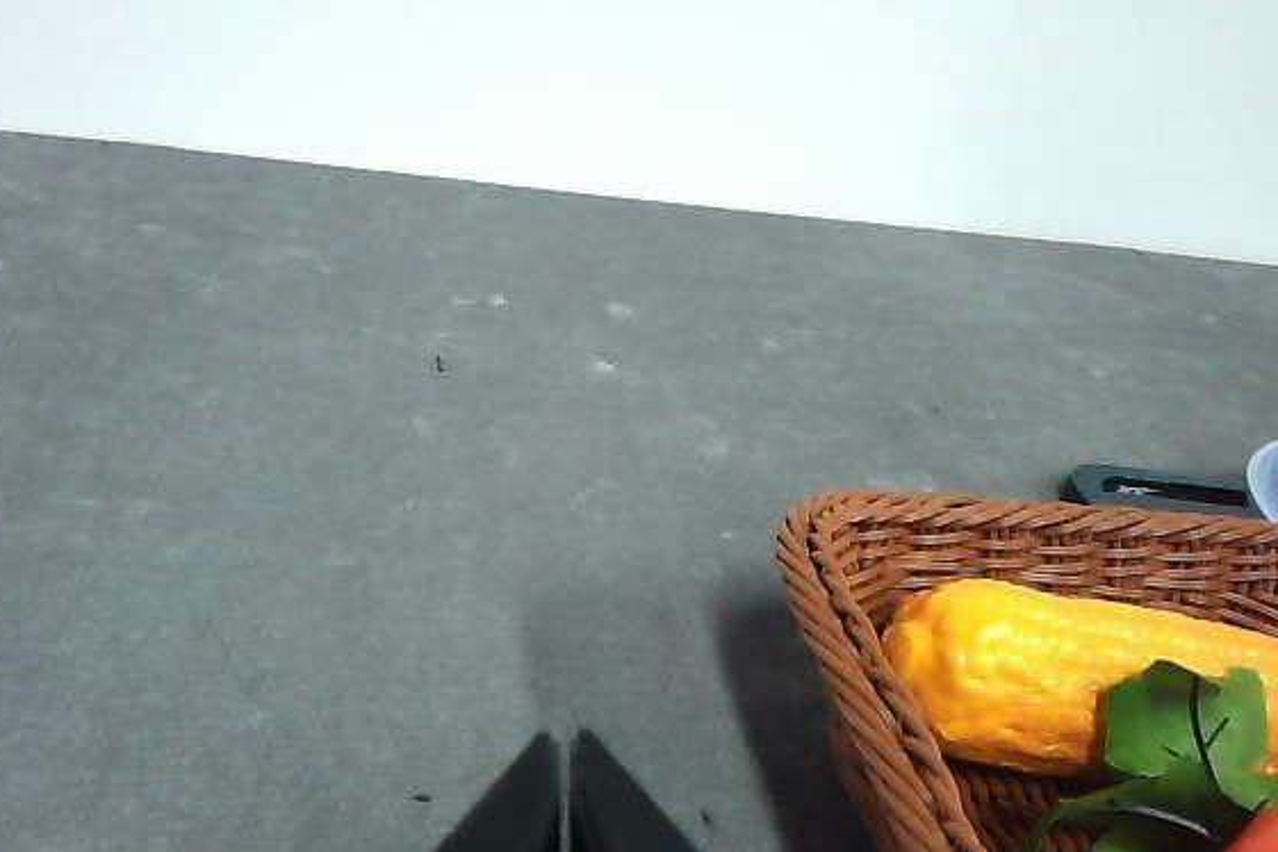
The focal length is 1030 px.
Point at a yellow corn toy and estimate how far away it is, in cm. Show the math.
Pixel: (1012, 664)
Edges: (1066, 772), (1097, 600)
Apparent size = sqrt((1097 - 1066)^2 + (772 - 600)^2) = 175 px
Physical size: about 4.5 cm
Depth = focal length * physical size / apparent size = 1030 * 4.5 / 175 = 26.5 cm
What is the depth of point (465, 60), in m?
0.672
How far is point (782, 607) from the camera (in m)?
0.357
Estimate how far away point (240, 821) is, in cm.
25.4
